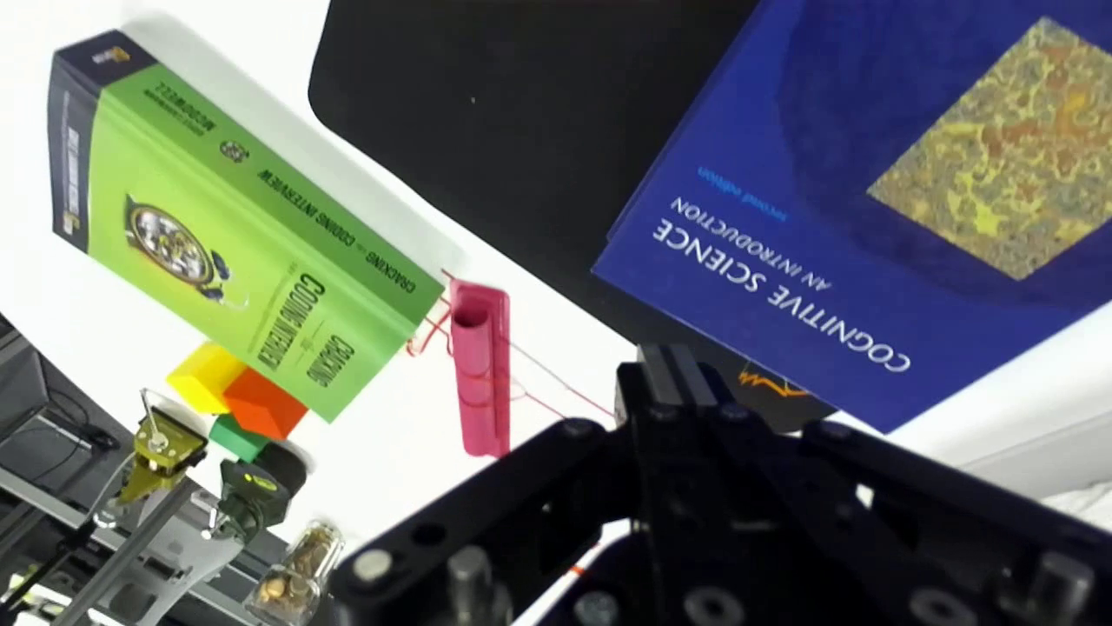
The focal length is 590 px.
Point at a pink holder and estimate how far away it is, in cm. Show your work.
Pixel: (481, 373)
Edges: (455, 368), (509, 368)
Size in pixels = 509 − 455 = 54 px
Real size ≈ 4.1 cm
Distance from the camera = focal length × real size / size in pixels = 590 × 4.1 / 54 = 44.8 cm
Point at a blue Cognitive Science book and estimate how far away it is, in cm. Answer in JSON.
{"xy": [824, 216], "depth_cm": 24.9}
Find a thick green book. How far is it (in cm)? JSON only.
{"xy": [243, 225], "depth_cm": 36.7}
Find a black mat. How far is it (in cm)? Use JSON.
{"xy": [520, 113], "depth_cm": 30.5}
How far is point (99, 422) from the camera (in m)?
3.05
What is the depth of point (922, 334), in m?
0.27
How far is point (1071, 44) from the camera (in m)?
0.19
